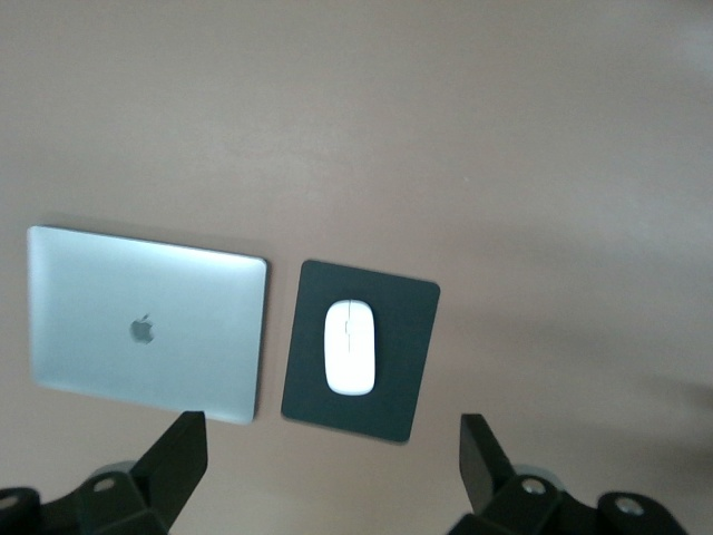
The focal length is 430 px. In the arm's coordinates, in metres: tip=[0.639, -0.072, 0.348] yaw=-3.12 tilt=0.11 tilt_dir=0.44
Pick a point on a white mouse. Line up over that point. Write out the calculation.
White mouse: pixel (350, 367)
Going straight down, the gripper lands at: (380, 286)
Error right in the image: about -0.035 m
Error up in the image: about -0.089 m
Image right, in the arm's axes = (cos(yaw), sin(yaw)) = (cos(-3.12), sin(-3.12)) = (-1.000, -0.022)
Image up, in the arm's axes = (-sin(yaw), cos(yaw)) = (0.022, -1.000)
Move = error right * image right + error up * image up = -0.035 * (-1.000, -0.022) + (-0.089) * (0.022, -1.000) = (0.033, 0.090) m
Goal = tip + move = (0.639, -0.072) + (0.033, 0.090) = (0.672, 0.018) m
Distance to move = sqrt(0.033^2 + 0.090^2) = 0.096 m
Lined up before the move (within 0.02 m)? 0.096 >= 0.02, so no
